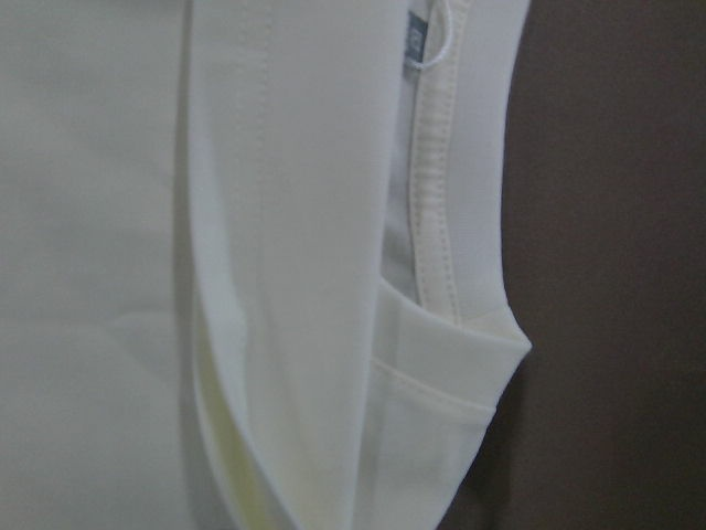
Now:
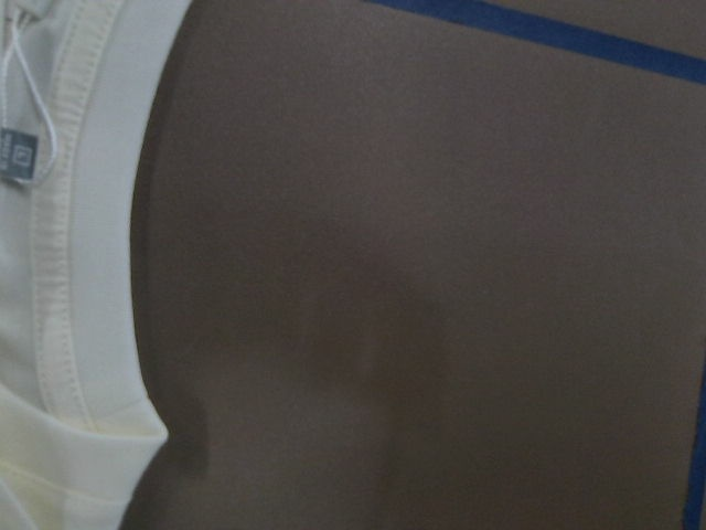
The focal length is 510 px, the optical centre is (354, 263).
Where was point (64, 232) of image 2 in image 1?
[448, 123]
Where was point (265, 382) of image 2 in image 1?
[616, 298]
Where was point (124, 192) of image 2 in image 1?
[502, 86]
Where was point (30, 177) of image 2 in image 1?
[421, 62]
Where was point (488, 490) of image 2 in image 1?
out of view
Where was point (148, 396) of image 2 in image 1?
[508, 304]
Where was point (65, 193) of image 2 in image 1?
[451, 82]
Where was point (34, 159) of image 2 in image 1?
[424, 45]
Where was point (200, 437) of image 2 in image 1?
[552, 351]
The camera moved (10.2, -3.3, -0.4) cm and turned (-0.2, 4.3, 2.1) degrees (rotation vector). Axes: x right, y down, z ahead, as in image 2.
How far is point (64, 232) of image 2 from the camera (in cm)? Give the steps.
In image 1: (448, 123)
Lens distortion: small
Without the rotation = (448, 123) rotated by (0.2, -4.3, -2.1) degrees = (404, 120)
Disparity in x = 404 - 64 = 340 px
Pixels from centre = 404 - 354 = 50 px
Depth = (focal length × move right - pixels from centre × move ahead) / disparity = (510 × 10.2 - 50 × (-0.4)) / 340 = (5202 - (-20)) / 340 = 5222 / 340 = 15.4 cm
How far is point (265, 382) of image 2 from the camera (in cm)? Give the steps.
In image 1: (616, 298)
Lens distortion: small
Without the rotation = (616, 298) rotated by (0.2, -4.3, -2.1) degrees = (570, 286)
Disparity in x = 570 - 265 = 305 px
Pixels from centre = 570 - 354 = 216 px
Depth = (focal length × move right - pixels from centre × move ahead) / disparity = (510 × 10.2 - 216 × (-0.4)) / 305 = (5202 - (-86.4)) / 305 = 5288.4 / 305 = 17.3 cm
